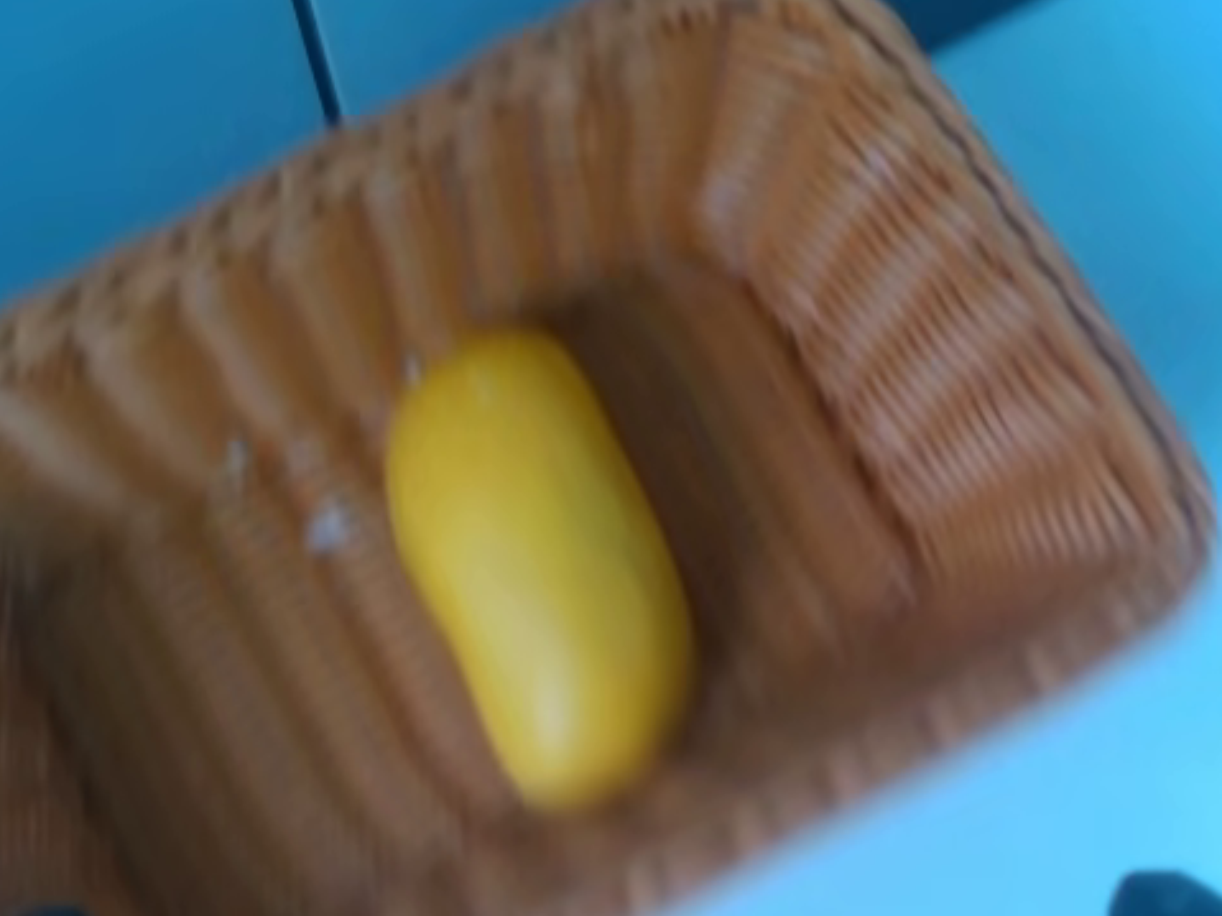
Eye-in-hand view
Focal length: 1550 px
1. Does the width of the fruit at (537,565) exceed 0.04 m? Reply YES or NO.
YES
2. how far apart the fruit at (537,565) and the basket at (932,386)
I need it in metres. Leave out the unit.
0.110
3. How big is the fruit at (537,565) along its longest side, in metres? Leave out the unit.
0.119
